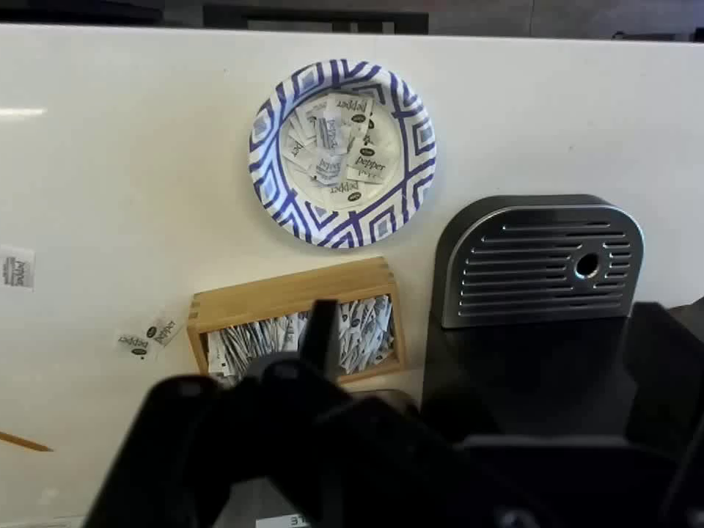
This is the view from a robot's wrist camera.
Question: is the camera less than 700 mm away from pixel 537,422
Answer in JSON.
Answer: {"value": true}

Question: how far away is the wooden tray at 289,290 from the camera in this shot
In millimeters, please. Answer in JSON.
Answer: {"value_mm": 470}

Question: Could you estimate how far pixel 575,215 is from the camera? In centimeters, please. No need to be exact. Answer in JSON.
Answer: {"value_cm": 48}

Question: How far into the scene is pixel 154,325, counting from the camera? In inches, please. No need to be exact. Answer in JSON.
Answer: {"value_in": 20}

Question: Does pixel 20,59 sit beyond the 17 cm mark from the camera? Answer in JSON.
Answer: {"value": true}

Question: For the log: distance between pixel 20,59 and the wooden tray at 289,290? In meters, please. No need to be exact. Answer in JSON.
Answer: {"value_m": 0.26}

